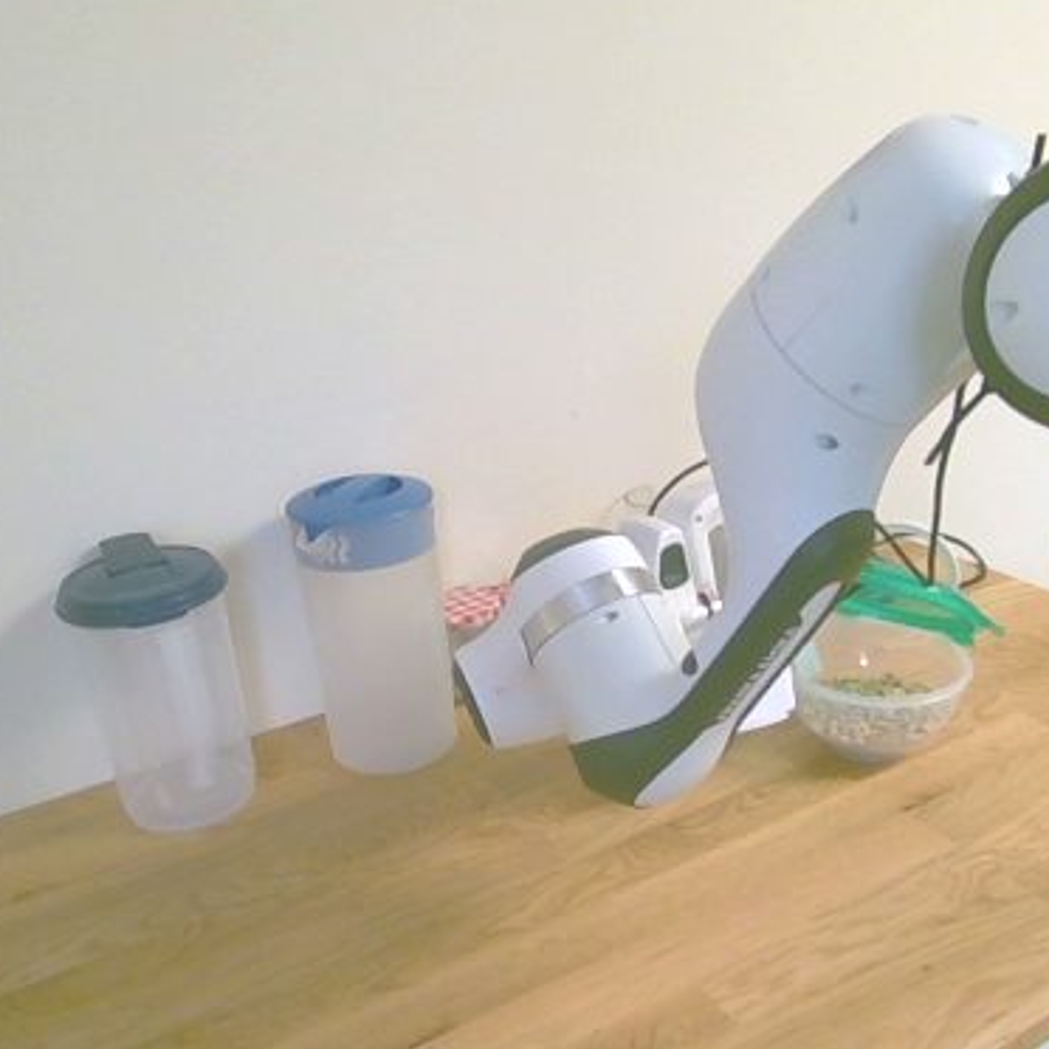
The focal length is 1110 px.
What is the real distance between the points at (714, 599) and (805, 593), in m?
0.273
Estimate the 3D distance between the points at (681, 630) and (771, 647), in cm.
11.8
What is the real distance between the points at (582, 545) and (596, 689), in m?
0.092
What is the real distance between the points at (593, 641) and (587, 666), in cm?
1.6
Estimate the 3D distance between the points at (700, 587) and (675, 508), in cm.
6.1
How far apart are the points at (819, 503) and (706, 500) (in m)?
0.266
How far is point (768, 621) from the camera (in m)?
0.565
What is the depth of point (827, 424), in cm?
50.5
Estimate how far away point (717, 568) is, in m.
0.820
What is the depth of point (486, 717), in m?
0.747
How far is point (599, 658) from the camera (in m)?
0.670
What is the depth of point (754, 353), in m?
0.507
